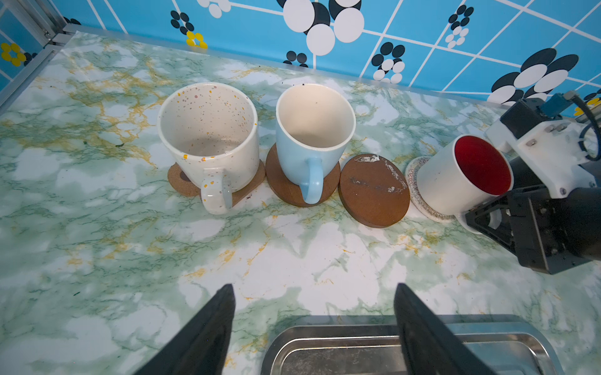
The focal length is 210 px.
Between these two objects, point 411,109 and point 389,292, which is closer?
point 389,292

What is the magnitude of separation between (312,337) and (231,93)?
0.256 m

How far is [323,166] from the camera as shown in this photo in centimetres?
22.1

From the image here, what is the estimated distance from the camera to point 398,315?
0.301 feet

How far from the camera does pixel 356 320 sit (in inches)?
9.46

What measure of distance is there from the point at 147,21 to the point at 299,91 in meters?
0.369

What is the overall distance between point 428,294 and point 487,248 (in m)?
0.128

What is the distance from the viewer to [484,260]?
0.995 feet

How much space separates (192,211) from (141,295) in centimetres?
9.0

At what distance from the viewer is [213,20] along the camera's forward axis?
1.246 feet

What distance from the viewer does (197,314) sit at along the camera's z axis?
0.235ft

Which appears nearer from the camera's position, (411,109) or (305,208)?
(305,208)

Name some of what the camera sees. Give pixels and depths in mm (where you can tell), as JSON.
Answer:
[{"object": "white crochet coaster", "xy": [413, 177], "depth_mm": 334}, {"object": "paw coaster", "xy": [180, 181], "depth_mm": 267}, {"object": "brown disc", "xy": [285, 190], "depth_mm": 284}, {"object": "speckled mug", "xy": [208, 136], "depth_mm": 277}, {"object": "light blue mug", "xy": [314, 136]}]

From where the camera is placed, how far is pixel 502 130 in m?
0.227

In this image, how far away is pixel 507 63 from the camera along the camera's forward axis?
1.459ft

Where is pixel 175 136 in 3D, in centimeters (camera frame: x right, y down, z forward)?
(-14.3, -3.6, 21.6)

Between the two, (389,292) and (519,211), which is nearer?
(519,211)

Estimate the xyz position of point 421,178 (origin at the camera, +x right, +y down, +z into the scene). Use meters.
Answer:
(0.162, 0.007, 0.319)
